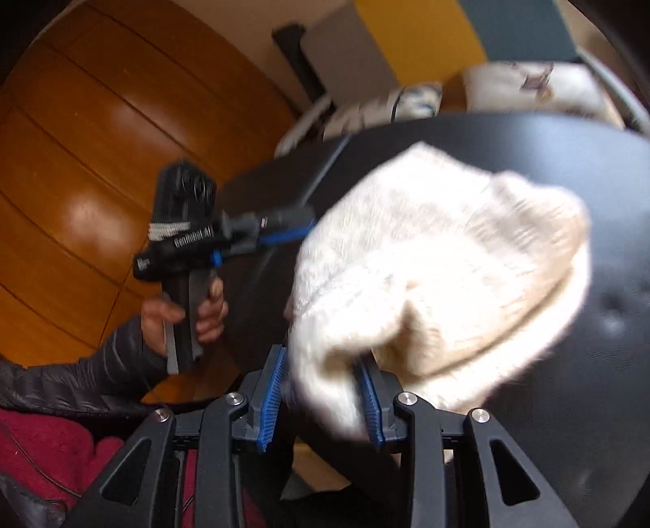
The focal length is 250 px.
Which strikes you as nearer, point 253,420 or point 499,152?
point 253,420

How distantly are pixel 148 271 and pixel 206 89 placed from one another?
4.660 ft

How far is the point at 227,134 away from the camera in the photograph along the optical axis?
1141mm

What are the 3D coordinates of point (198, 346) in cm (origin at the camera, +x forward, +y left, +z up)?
(21.4, 11.6, -6.0)

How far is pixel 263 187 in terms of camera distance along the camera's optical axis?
27.23 inches

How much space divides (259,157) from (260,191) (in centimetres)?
82.1

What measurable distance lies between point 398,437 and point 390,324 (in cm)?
4.9

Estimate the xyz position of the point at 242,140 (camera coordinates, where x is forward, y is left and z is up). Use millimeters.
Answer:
(1217, 438, 820)

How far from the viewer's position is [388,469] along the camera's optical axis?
6.34 inches

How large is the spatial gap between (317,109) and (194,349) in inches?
45.75

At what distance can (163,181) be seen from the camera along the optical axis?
0.176 m

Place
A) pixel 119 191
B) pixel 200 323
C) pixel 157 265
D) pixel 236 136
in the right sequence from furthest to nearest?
1. pixel 236 136
2. pixel 119 191
3. pixel 200 323
4. pixel 157 265

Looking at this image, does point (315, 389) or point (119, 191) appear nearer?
point (315, 389)

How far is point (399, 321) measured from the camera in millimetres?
103

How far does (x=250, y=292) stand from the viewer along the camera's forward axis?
1.402ft

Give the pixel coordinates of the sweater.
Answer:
[447, 264]

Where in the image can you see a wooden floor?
(81, 163)

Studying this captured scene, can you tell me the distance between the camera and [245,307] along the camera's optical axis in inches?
16.33

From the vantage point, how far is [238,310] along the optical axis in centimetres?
42.3
